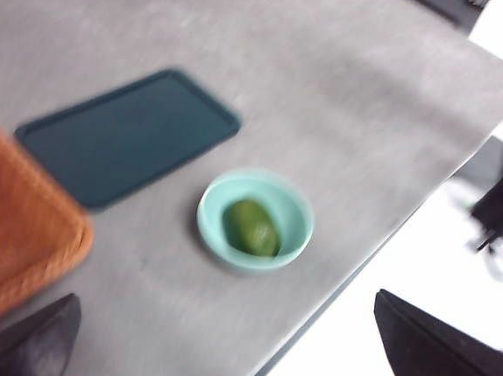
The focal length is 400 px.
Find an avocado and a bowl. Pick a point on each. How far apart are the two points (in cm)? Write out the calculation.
Avocado: at (253, 228), depth: about 43.2 cm
Bowl: at (294, 209), depth: about 45.1 cm
Difference across the image: about 5.2 cm
Depth difference = 45.1 - 43.2 = 1.9 cm
Total distance = sqrt(difference across the image^2 + depth difference^2) = sqrt(5.2^2 + 1.9^2) = 5.5 cm
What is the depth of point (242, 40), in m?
0.712
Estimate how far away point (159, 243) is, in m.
0.439
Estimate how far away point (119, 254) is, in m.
0.424
